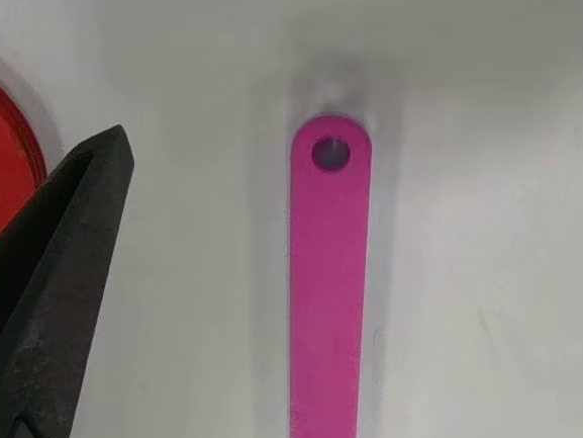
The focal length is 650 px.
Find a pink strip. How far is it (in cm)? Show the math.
Pixel: (331, 142)
Opposite edges: (290, 312), (361, 315)
Span in the image = √((361 − 290)² + (315 − 312)²) = 71 px
Real span ≈ 1.9 cm
Distance from the camera = focal length × real span ÷ span in the image = 650 × 1.9 ÷ 71 = 17.4 cm
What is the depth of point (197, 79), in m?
0.165
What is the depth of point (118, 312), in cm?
19.0
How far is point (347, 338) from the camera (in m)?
0.182
